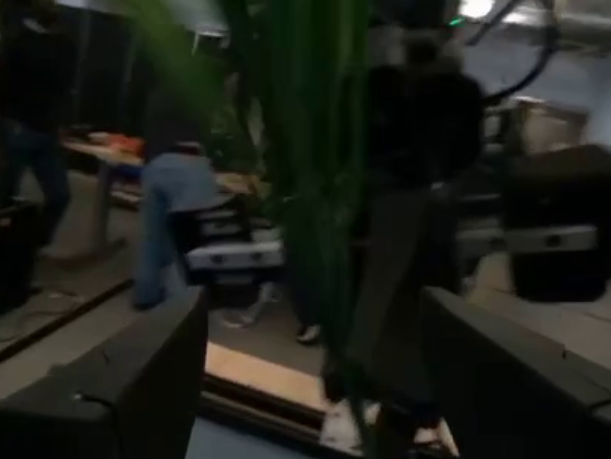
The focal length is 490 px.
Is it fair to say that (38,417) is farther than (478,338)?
No

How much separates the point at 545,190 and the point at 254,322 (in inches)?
109.51

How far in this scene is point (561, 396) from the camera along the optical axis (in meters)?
0.065

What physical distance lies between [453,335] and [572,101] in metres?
5.410

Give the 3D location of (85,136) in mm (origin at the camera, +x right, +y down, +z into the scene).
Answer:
(-1454, -612, 3125)

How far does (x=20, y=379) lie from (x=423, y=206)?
216.9 cm

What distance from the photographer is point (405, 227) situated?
18.1 cm

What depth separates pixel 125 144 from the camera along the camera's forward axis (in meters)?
3.033

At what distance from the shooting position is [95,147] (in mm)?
2966

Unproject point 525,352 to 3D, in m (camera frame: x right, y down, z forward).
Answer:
(0.033, 0.019, 0.076)

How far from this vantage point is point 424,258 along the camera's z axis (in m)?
0.195

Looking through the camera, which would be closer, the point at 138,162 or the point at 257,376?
the point at 257,376

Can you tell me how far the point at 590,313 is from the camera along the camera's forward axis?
159.31 inches

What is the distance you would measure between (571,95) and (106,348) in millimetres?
5455

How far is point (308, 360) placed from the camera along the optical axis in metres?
2.599

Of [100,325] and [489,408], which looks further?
[100,325]

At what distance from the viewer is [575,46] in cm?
467.1
